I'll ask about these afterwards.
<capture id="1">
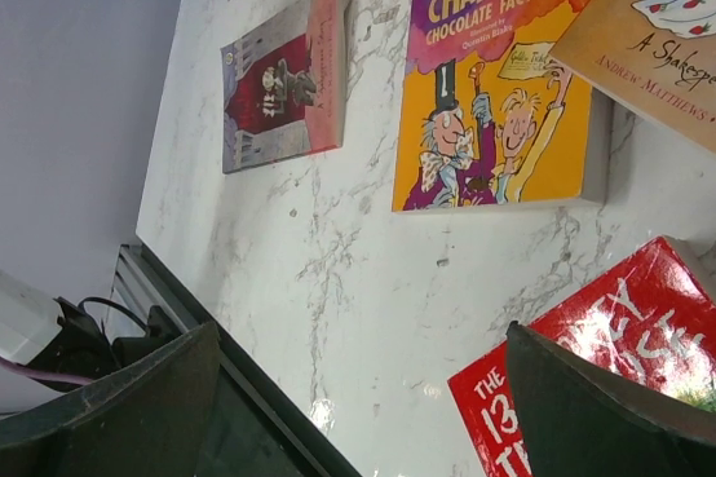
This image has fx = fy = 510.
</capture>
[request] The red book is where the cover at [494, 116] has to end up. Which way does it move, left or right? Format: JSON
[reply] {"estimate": "right"}
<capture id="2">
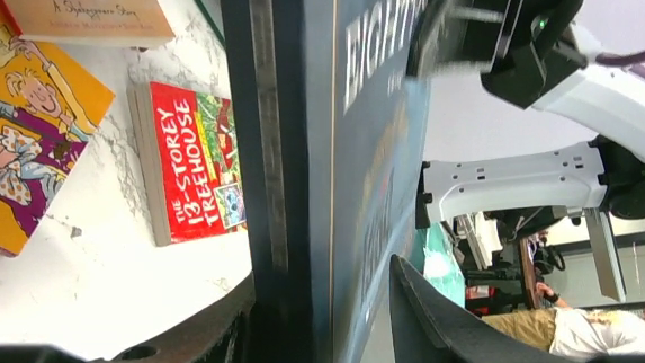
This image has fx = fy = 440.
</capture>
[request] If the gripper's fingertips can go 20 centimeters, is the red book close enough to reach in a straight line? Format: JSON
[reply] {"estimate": false}
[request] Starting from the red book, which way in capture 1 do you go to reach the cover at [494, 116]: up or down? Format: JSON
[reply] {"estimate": "up"}
